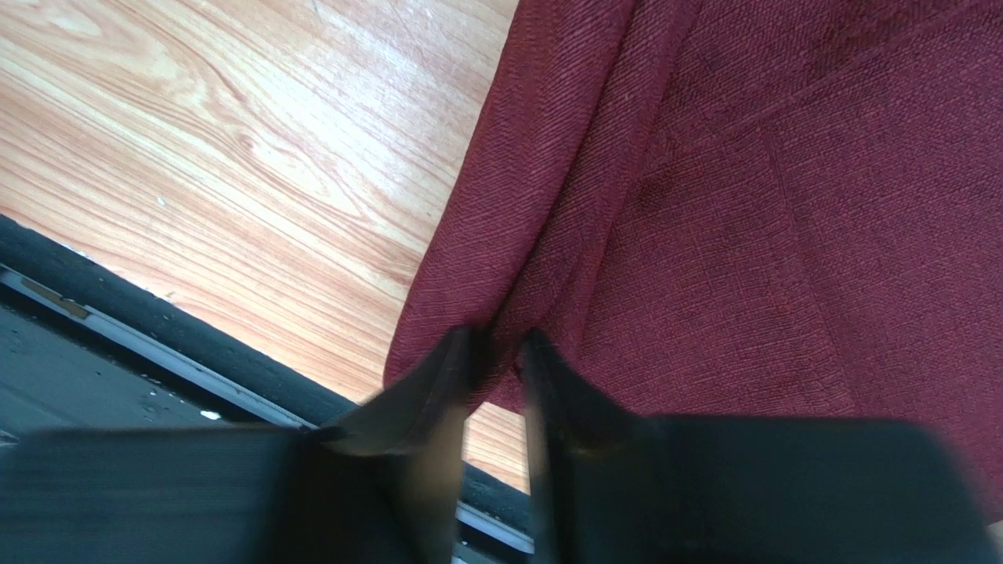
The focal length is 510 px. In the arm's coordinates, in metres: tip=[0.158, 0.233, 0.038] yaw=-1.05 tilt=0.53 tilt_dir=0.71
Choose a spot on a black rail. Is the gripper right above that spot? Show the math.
Black rail: pixel (140, 340)
Going straight down, the gripper lands at: (493, 338)
Offset right in the picture ≈ -0.152 m
Offset up in the picture ≈ -0.027 m
Picture right, in the arm's axes = (cos(yaw), sin(yaw)) = (cos(-1.05), sin(-1.05)) = (0.498, -0.867)
Picture up, in the arm's axes = (-sin(yaw), cos(yaw)) = (0.867, 0.498)
Move = offset right · picture right + offset up · picture up = -0.152 · (0.498, -0.867) + (-0.027) · (0.867, 0.498) = (-0.099, 0.118) m
New position = tip + move = (0.158, 0.233) + (-0.099, 0.118) = (0.059, 0.351) m
Distance to move = √((-0.099)² + 0.118²) = 0.154 m
Lined up (within 0.02 m)? 0.154 ≥ 0.02, so no
